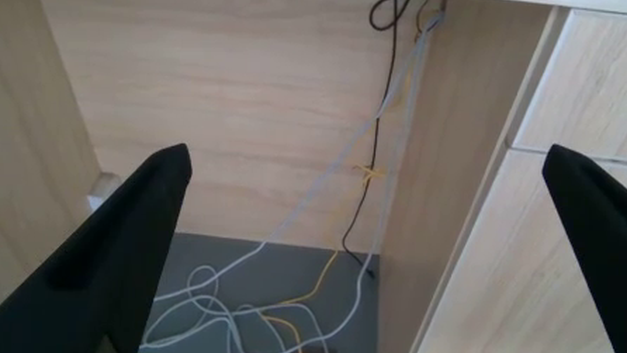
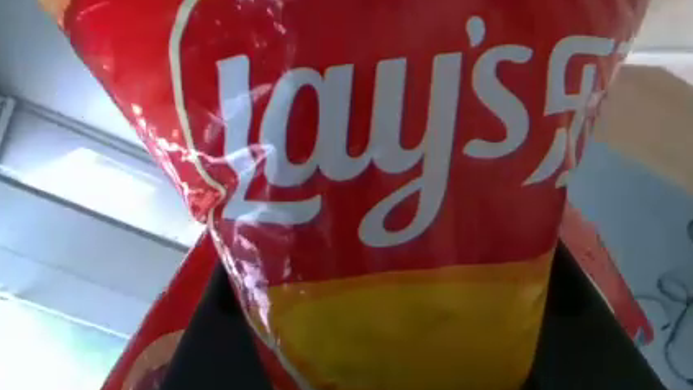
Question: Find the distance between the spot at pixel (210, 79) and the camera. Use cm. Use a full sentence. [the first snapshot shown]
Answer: From where the picture was taken, the spot at pixel (210, 79) is about 95.4 centimetres away.

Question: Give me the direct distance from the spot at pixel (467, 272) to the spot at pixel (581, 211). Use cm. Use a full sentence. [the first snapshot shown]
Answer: The distance from the spot at pixel (467, 272) to the spot at pixel (581, 211) is 43.3 centimetres.

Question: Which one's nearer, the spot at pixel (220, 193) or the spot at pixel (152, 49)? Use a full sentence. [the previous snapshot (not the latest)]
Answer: Comparing the spot at pixel (220, 193) and the spot at pixel (152, 49), the smaller distance from the camera belongs to the spot at pixel (152, 49).

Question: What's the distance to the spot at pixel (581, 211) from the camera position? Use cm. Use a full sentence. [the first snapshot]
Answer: The range from the camera to the spot at pixel (581, 211) is 11.3 centimetres.

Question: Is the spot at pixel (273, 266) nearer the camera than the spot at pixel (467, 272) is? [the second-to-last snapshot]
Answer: no

